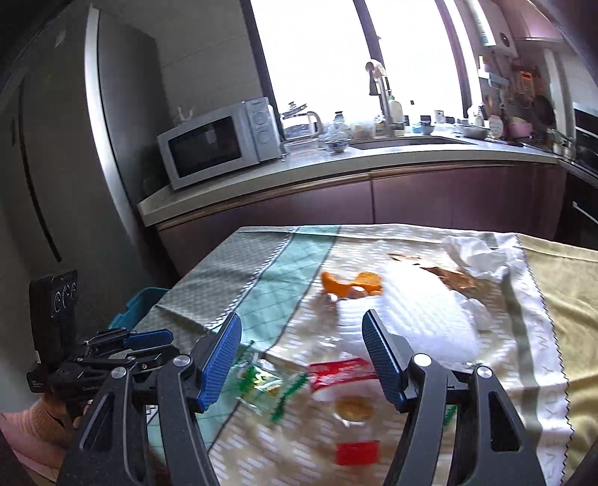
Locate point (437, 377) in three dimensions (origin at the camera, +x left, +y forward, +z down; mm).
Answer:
(-47, 60, 40)

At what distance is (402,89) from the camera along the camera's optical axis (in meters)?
1.03

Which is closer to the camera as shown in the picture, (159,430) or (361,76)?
(159,430)

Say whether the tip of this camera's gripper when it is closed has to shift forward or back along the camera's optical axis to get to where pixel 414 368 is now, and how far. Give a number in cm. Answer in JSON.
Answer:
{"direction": "back", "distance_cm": 6.2}

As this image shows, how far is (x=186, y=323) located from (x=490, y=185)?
109.5 centimetres

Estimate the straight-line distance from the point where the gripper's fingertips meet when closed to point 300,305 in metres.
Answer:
0.16

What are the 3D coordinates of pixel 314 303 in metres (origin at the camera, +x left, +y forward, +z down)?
(-0.017, 0.282, 0.055)

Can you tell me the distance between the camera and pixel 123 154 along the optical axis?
1.779 ft

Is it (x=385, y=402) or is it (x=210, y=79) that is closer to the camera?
(x=385, y=402)

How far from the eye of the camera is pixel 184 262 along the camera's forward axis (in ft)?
2.43

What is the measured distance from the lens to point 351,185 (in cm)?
65.3

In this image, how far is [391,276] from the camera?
0.629 feet

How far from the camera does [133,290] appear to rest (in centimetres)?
66.5

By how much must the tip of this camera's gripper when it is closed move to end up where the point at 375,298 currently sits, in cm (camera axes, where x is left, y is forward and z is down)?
(-5.9, 4.6, -0.5)

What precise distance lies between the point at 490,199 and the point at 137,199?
1369mm

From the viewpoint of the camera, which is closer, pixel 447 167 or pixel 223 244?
pixel 223 244

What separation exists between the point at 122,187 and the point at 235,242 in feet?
1.58

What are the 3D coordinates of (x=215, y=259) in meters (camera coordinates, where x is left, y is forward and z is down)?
(0.166, 0.428, 0.001)

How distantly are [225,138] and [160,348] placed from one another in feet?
2.48

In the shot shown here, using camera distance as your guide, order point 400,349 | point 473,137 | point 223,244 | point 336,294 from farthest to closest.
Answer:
point 473,137 → point 223,244 → point 336,294 → point 400,349

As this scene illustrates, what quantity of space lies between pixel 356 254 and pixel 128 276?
74.5 centimetres

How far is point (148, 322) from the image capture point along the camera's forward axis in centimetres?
30.0

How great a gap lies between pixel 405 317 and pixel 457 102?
1813 mm

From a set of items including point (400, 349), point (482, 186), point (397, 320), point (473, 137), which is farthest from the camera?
point (473, 137)

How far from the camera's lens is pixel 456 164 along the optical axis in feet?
2.07

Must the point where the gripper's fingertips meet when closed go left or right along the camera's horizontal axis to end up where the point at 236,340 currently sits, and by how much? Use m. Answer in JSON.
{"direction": "left", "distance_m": 0.033}

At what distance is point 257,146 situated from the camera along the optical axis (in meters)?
0.75
